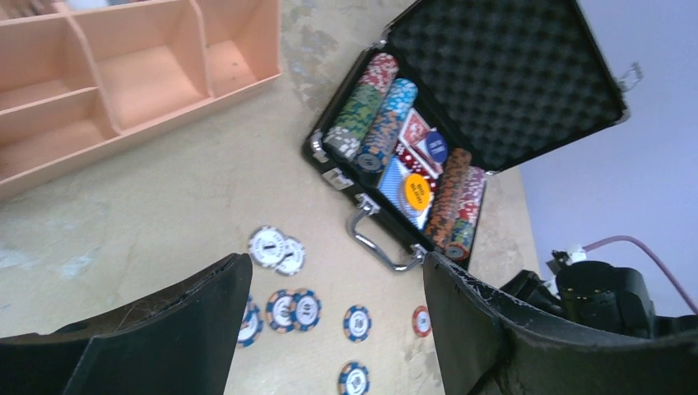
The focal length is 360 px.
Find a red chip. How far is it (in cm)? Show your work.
Pixel: (420, 317)
Opposite edges: (421, 305), (421, 336)
Size in the image = 336 - 305 = 31 px
Actual size ≈ 4.0 cm
Depth = focal length × actual size / size in the image = 360 × 4.0 / 31 = 46.5 cm
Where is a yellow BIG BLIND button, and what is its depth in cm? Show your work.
Pixel: (417, 191)
Opposite edges: (410, 175), (424, 209)
Size in the image = √((424 - 410)² + (209 - 175)²) = 37 px
Actual size ≈ 4.8 cm
Depth = focal length × actual size / size in the image = 360 × 4.8 / 37 = 46.7 cm
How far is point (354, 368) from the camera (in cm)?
37.9
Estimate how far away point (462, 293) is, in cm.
9.7
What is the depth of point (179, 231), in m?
0.296
